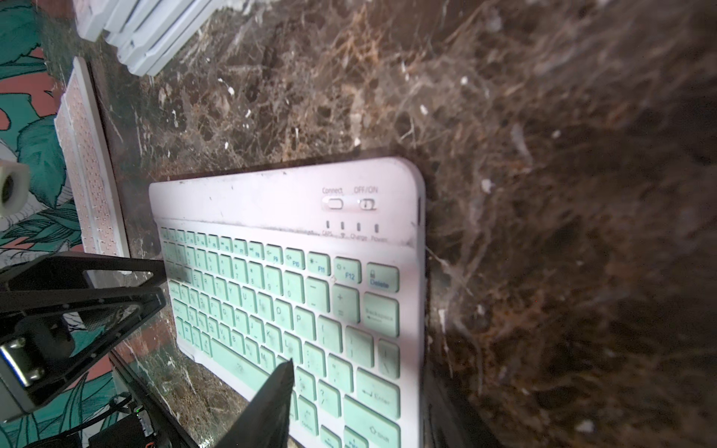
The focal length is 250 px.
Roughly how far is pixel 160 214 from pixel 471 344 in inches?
9.62

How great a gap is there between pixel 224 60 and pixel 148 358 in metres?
0.39

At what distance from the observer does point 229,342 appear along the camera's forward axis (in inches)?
6.82

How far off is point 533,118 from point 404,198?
3.9 cm

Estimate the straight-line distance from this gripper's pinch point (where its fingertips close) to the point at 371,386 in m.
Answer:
0.01

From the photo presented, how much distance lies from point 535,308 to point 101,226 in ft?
1.69

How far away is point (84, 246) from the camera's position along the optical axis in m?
0.48

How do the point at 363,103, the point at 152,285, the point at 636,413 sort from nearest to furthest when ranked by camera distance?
the point at 636,413 → the point at 363,103 → the point at 152,285

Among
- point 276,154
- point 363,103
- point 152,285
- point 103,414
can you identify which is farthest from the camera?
point 103,414

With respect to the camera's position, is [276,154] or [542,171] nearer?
[542,171]

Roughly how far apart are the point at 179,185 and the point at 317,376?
16.1 cm

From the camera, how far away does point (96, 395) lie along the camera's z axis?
0.54 m

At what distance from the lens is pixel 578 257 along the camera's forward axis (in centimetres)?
6.5

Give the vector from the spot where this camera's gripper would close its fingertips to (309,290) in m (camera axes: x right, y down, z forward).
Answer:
(-0.022, -0.025, 0.020)

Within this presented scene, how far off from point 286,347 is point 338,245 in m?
0.07

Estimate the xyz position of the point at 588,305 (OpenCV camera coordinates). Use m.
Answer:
(0.061, 0.018, 0.065)

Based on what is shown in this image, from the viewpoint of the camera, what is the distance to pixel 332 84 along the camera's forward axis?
10.1cm

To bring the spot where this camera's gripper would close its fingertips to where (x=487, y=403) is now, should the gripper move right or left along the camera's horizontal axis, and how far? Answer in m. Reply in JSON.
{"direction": "right", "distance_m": 0.044}

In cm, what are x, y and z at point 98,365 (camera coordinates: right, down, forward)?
(-55.6, 27.3, 54.3)

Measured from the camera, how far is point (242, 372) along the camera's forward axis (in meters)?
0.17

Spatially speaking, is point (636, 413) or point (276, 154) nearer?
point (636, 413)

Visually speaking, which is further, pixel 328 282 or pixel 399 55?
pixel 328 282

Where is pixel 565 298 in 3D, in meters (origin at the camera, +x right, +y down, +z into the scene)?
(0.057, 0.017, 0.068)

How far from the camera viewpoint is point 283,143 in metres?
0.12

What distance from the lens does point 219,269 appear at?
167mm

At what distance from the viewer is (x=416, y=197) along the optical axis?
0.271ft

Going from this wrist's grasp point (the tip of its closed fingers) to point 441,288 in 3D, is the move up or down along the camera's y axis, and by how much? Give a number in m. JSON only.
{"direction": "up", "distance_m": 0.032}
